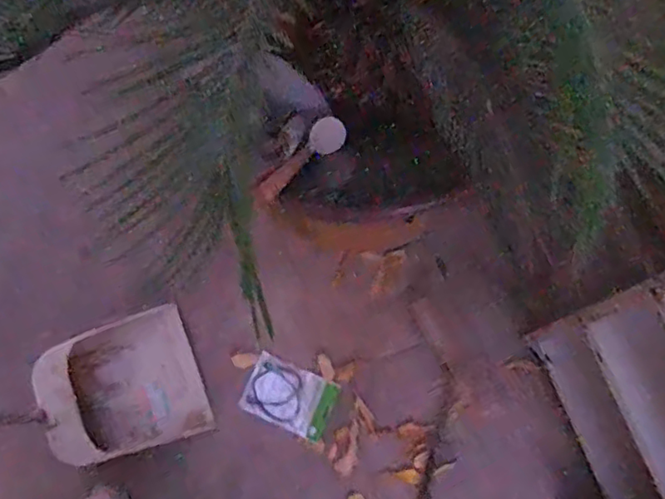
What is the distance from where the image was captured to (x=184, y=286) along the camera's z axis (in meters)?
1.055

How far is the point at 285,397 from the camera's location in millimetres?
1077

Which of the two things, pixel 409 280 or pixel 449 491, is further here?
pixel 409 280

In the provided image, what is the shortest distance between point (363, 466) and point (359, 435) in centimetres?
5.3

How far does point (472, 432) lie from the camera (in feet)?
3.378

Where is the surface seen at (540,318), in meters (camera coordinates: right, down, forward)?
(0.362, 0.121, 1.028)

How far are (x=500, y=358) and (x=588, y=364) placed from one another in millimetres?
143

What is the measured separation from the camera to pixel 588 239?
100.9 centimetres

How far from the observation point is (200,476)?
103.3 centimetres

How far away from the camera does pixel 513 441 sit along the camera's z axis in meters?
1.000

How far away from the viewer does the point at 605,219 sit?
99.5cm

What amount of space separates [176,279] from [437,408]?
52.4cm

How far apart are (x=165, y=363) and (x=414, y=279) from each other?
0.481 metres

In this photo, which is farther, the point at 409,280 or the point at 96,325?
the point at 409,280

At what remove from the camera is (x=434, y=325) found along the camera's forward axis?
1.102m

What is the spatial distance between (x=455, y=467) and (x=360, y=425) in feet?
0.580

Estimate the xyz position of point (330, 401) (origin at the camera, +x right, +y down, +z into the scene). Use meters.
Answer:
(-0.004, 0.275, 1.071)

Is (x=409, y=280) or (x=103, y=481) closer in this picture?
(x=103, y=481)

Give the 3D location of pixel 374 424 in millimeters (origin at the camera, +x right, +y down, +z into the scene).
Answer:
(75, 311, 1049)

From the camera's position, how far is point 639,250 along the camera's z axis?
0.967m

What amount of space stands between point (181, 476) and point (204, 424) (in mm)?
93
